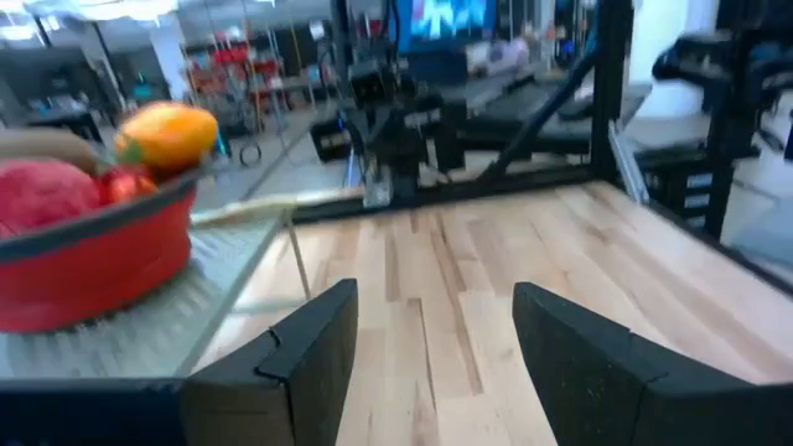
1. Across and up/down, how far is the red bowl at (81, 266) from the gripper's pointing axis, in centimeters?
20.8 centimeters left; 5.2 centimeters down
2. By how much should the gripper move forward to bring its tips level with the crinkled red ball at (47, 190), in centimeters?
13.5 centimeters
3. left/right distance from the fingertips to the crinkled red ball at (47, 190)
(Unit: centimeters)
22.4 centimeters left
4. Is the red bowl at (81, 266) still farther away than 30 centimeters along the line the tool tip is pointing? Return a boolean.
false
